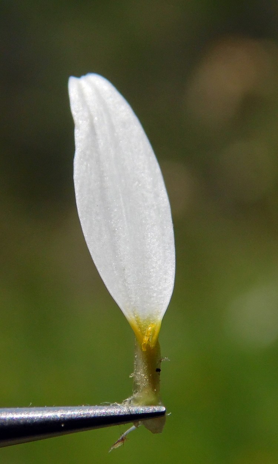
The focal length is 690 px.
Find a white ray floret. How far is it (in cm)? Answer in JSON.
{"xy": [124, 221], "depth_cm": 2.3}
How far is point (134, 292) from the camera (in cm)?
2.3
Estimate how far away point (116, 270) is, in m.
0.023
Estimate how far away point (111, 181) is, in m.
0.023
